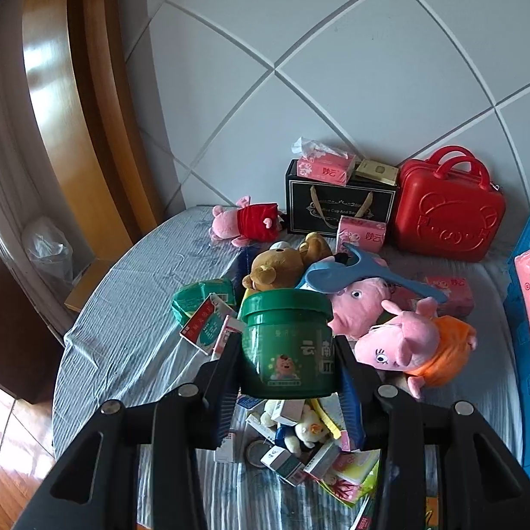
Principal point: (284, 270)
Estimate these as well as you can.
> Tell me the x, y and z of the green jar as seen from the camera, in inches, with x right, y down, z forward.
(0.0, 1.0, 4.0)
